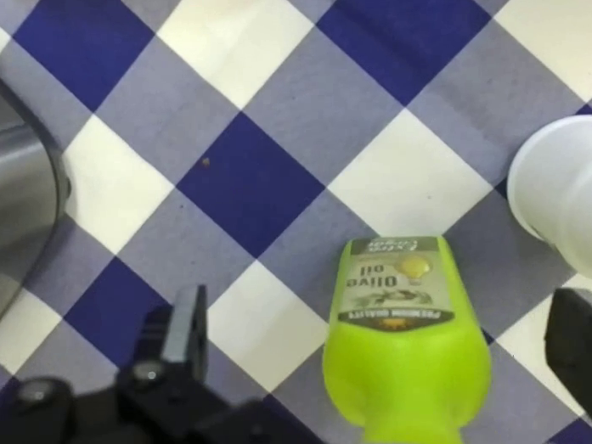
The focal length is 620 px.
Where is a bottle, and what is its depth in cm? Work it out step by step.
Location: (404, 357)
Opposite edges: (328, 334), (488, 348)
Size in the image = √((488 - 328)² + (348 - 334)²) = 161 px
Real size ≈ 4.0 cm
Depth = focal length · real size / size in the image = 620 · 4.0 / 161 = 15.4 cm
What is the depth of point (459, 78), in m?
0.219
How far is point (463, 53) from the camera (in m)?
0.217
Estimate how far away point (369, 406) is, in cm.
14.8
